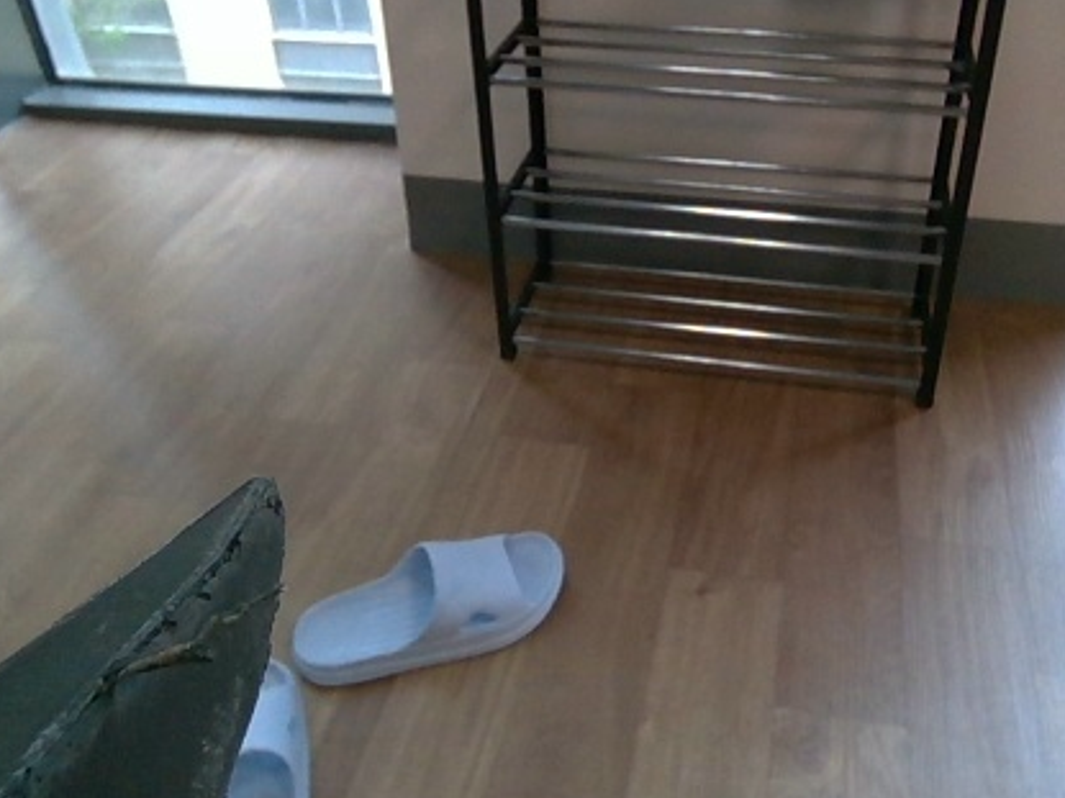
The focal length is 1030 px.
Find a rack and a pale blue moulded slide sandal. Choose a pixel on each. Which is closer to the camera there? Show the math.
Rack: at (768, 296), depth ≈ 127.7 cm
Pale blue moulded slide sandal: at (460, 599), depth ≈ 82.8 cm
Comparison: 82.8 < 127.7
Closer: pale blue moulded slide sandal
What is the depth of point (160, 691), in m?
0.076
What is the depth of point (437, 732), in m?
0.767
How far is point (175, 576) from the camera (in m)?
0.081
